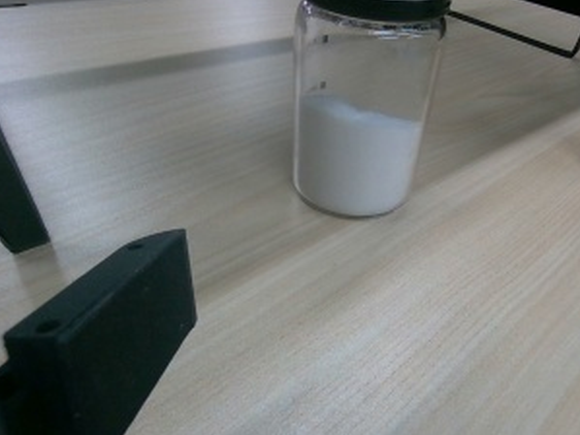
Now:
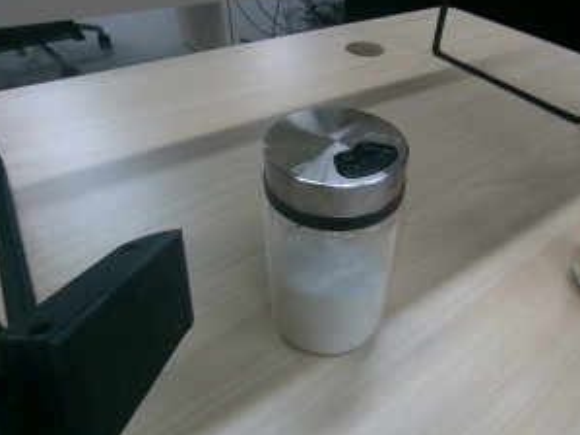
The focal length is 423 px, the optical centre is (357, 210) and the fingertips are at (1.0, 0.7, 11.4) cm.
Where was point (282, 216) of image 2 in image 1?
[321, 15]
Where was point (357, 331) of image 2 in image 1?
[392, 183]
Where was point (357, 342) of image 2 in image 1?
[390, 202]
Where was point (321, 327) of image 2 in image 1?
[353, 172]
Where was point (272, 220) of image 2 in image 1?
[305, 33]
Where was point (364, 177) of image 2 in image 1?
out of view
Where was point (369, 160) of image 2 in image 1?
out of view
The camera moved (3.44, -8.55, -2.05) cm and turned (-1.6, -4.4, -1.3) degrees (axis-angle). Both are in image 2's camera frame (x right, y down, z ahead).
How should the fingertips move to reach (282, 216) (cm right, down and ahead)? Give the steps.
In image 1: (321, 15)
Lens distortion: small
With the camera's turn undone = (321, 15) rotated by (1.6, 4.4, 1.3) degrees = (358, 1)
Shift in y = 1 - 216 = -215 px
Pixels from centre = 1 - 210 = -209 px
Depth = (focal length * move down - pixels from centre * move ahead) / shift = (423 * (-8.55) - (-209) * (-2.05)) / (-215) = (-3616.65 - 428.45) / (-215) = -4045.1 / (-215) = 18.8 cm
Right of the camera = (x - centre x) * depth / focal length = (282 - 357) * 18.8 / 423 = -3.3 cm
Down from the camera = (y - centre y) * depth / focal length = (216 - 210) * 18.8 / 423 = 0.3 cm
Offset = (right, down, depth) - fingertips = (-3.3, 0.3, 18.8) - (1.0, 0.7, 11.4) = (-4.3, -0.4, 7.4) cm
Between the fingers? no
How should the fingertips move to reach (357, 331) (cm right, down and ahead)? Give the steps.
In image 1: (392, 183)
Lens distortion: small
With the camera's turn undone = (392, 183) rotated by (1.6, 4.4, 1.3) degrees = (426, 172)
Shift in y = 172 - 331 = -159 px
Pixels from centre = 172 - 210 = -38 px
Depth = (focal length * move down - pixels from centre * move ahead) / shift = (423 * (-8.55) - (-38) * (-2.05)) / (-159) = (-3616.65 - 77.9) / (-159) = -3694.55 / (-159) = 23.2 cm
Right of the camera = (x - centre x) * depth / focal length = (357 - 357) * 23.2 / 423 = 0.0 cm
Down from the camera = (y - centre y) * depth / focal length = (331 - 210) * 23.2 / 423 = 6.6 cm
Offset = (right, down, depth) - fingertips = (0.0, 6.6, 23.2) - (1.0, 0.7, 11.4) = (-1.0, 5.9, 11.8) cm
Between the fingers? no
